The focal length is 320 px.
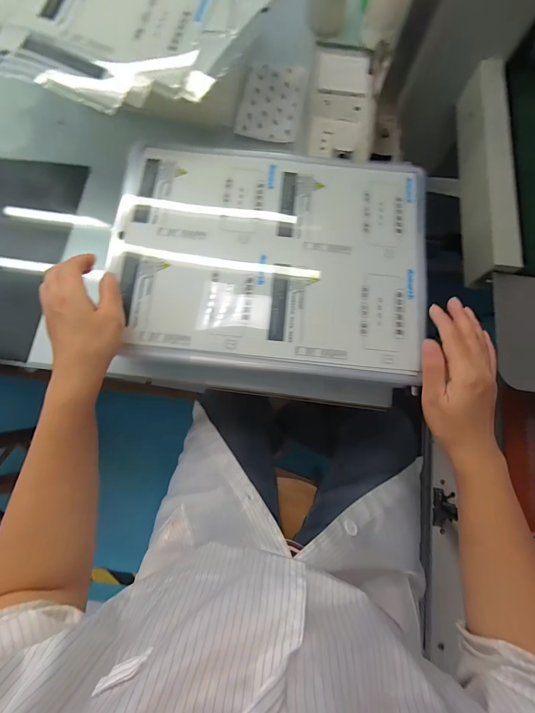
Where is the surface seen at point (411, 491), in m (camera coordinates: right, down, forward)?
(0.235, 0.222, 0.527)

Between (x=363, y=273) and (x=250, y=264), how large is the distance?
0.137 m

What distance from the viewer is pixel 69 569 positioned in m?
0.312

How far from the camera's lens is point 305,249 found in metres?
0.400

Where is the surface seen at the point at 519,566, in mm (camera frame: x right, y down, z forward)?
(229, 191, 292)

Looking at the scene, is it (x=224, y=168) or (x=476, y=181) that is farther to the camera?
(x=476, y=181)

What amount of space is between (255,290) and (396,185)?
24.1cm

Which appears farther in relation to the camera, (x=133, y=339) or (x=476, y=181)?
(x=476, y=181)

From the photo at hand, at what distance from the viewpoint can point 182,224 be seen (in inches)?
15.95

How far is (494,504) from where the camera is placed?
306mm

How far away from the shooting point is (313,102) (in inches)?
23.76

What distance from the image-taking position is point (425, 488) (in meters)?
0.549

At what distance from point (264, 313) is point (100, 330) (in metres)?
0.174

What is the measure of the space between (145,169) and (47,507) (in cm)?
40.8

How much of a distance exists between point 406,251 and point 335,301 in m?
0.116

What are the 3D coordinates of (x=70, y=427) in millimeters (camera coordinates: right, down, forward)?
(-189, 68, 307)

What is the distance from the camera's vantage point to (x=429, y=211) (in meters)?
0.958

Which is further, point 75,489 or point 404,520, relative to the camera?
point 404,520

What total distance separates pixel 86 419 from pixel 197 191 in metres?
0.304

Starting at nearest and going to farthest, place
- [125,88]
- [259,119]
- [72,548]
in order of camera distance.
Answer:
[72,548], [125,88], [259,119]

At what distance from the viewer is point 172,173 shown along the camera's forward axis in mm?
421

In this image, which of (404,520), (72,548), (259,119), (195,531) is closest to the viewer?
(72,548)

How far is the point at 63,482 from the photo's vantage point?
0.306 m
